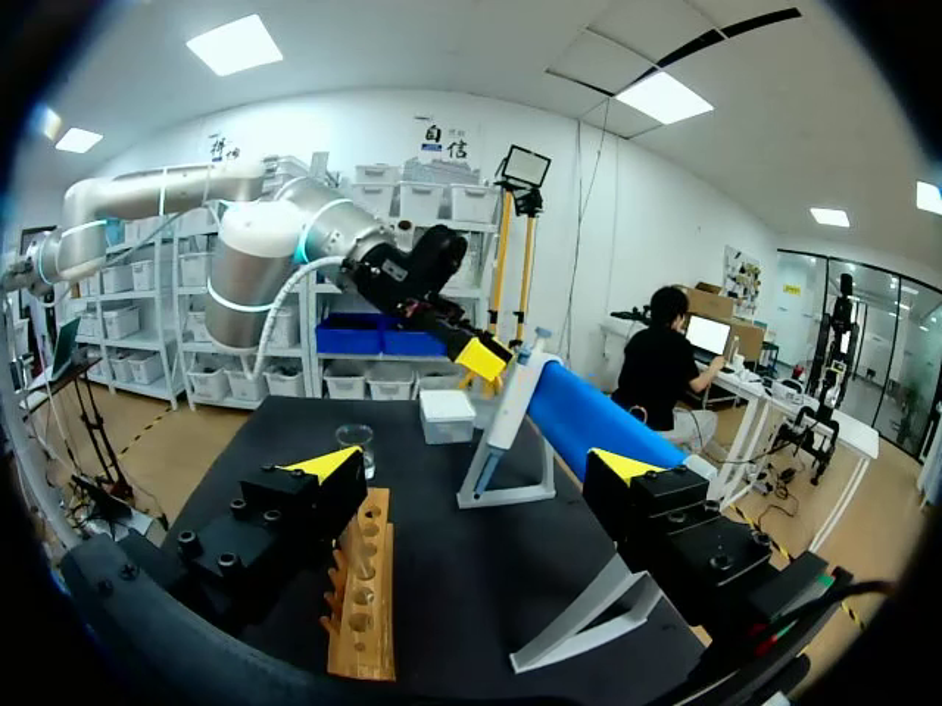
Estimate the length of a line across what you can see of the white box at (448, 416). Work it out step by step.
Actual size ≈ 11.3 cm
Edges: (420, 416), (476, 416)
Apparent size = 476 - 420 = 56 px
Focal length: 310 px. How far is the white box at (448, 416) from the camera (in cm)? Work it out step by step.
Depth = focal length × actual size / apparent size = 310 × 11.3 / 56 = 62.6 cm
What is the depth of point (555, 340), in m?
2.722
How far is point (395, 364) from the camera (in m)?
2.237
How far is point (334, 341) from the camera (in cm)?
177.2
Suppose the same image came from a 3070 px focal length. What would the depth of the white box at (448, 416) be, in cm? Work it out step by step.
Depth = focal length × actual size / apparent size = 3070 × 11.3 / 56 = 619.5 cm
